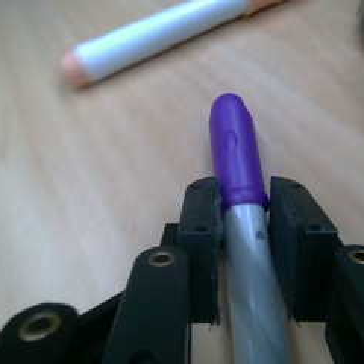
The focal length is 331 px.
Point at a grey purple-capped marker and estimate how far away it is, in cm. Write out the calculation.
Location: (238, 155)
Endpoints: (213, 157), (256, 148)
Apparent size = √((256 − 213)² + (157 − 148)²) = 44 px
Physical size ≈ 1.3 cm
Depth = focal length × physical size ÷ apparent size = 331 × 1.3 ÷ 44 = 9.8 cm
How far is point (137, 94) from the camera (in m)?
0.140
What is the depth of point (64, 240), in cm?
11.1
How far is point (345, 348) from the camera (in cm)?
6.4
